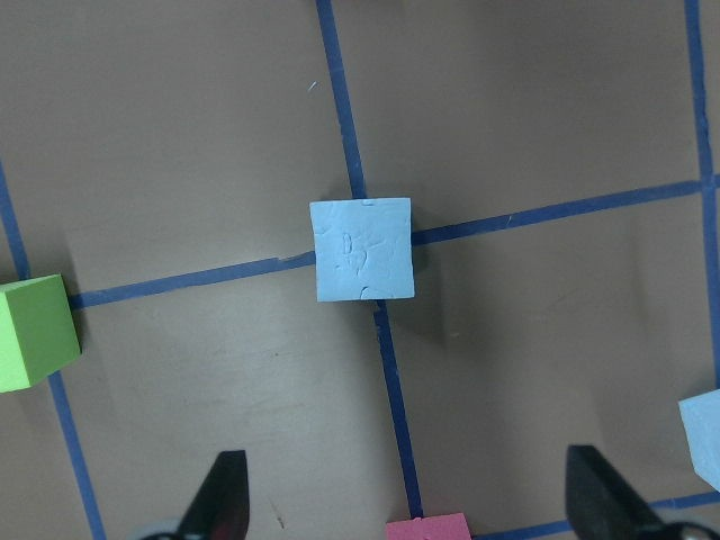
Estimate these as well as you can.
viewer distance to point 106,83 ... 347 millimetres
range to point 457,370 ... 381 millimetres
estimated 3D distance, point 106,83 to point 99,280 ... 134 millimetres
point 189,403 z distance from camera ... 382 millimetres
